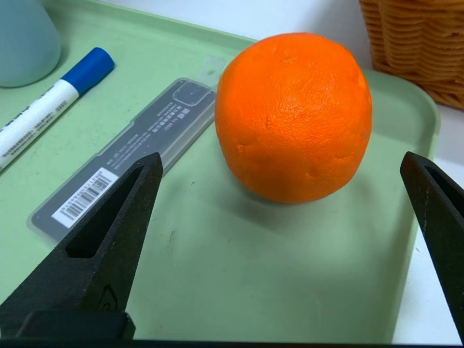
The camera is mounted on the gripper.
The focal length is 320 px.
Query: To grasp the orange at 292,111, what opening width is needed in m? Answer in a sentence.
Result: The width across the orange at 292,111 works out to 0.065 m.
